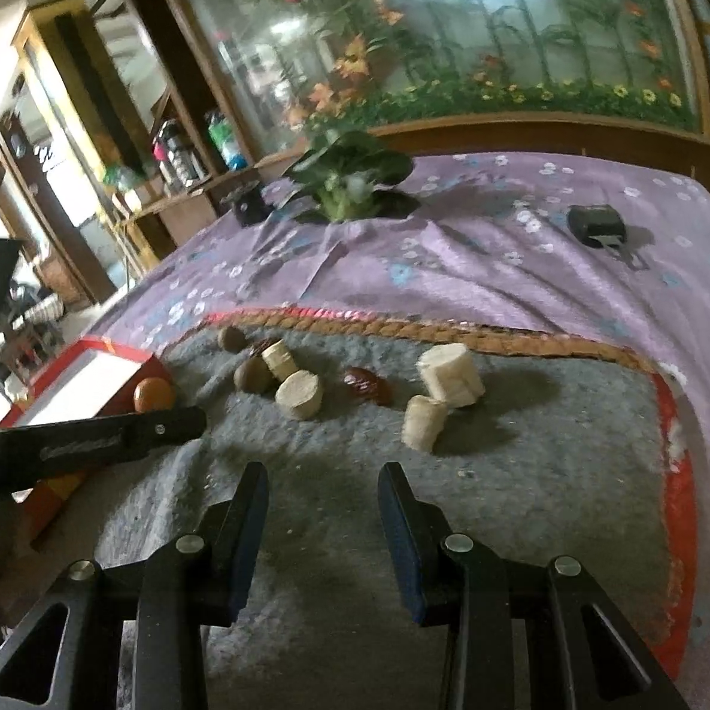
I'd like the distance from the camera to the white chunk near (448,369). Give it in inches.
About 6.7 in.
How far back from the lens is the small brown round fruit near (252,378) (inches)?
About 9.3 in.
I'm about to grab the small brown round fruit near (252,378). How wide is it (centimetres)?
About 2.5 cm.
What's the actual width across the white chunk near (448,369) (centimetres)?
About 2.7 cm.
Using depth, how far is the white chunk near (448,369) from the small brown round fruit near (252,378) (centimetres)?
About 12.5 cm.
